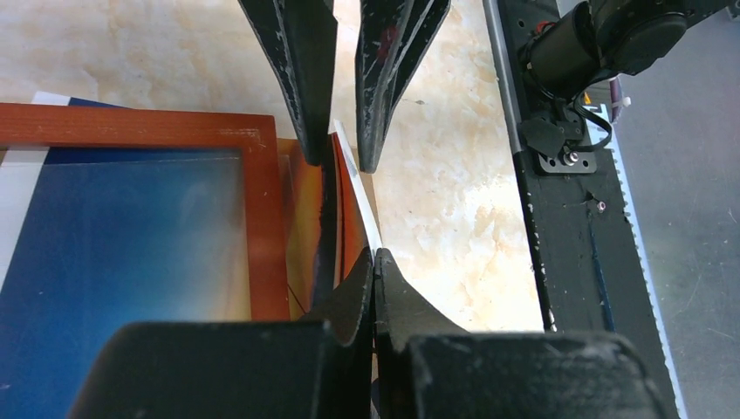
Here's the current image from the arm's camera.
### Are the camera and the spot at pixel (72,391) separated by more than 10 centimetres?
yes

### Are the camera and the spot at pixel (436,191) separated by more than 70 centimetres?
no

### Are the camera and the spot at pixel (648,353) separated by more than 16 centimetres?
yes

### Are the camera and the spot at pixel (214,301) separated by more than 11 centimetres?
yes

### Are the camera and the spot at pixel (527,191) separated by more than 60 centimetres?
no

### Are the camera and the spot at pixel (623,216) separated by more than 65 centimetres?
no

